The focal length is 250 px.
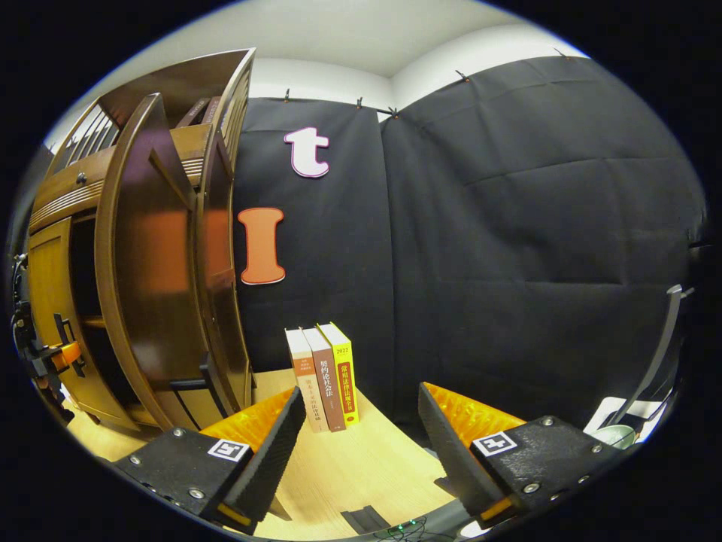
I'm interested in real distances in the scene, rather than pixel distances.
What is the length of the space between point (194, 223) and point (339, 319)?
0.82m

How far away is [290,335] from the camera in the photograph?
0.55 meters

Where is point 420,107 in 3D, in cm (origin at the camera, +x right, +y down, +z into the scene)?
(30.1, -94.1, 92.2)

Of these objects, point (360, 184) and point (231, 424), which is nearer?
point (231, 424)

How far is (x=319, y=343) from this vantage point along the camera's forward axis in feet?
1.62

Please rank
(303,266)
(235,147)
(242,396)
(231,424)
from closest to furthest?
(231,424) < (242,396) < (235,147) < (303,266)

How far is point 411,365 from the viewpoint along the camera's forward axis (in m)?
1.08

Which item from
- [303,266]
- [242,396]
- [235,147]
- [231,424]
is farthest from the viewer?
[303,266]

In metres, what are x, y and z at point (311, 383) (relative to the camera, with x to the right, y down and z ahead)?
(-0.108, 0.279, 0.466)

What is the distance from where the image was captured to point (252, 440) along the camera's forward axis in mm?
76

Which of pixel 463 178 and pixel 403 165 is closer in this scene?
pixel 463 178

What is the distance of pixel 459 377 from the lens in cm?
83.1

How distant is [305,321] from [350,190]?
690 millimetres

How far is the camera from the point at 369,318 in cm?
109.7

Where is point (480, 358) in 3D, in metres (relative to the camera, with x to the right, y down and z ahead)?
(0.440, 0.362, 0.752)

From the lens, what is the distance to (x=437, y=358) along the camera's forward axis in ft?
3.09

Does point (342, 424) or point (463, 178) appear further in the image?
point (463, 178)

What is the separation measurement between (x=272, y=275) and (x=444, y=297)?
69.5cm

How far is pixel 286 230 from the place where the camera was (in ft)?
3.07

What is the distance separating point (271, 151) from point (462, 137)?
2.615ft

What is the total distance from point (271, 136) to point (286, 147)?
0.10 m

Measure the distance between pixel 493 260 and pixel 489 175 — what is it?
33.6cm

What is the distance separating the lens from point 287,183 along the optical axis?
92.3cm
